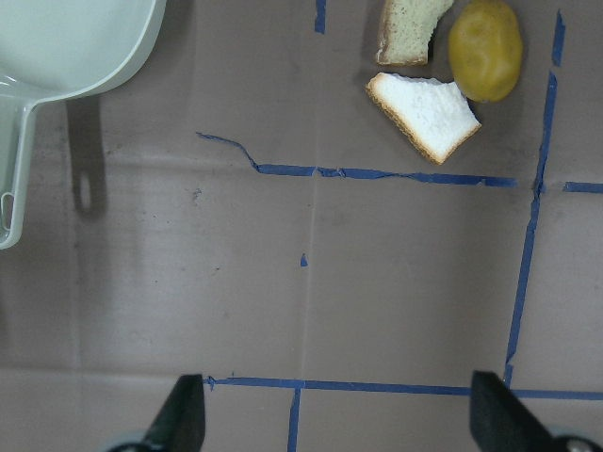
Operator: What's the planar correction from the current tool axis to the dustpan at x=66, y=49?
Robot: Left: 9.6 in; up: 7.9 in
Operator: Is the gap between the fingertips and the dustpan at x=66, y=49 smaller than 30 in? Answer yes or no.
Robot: Yes
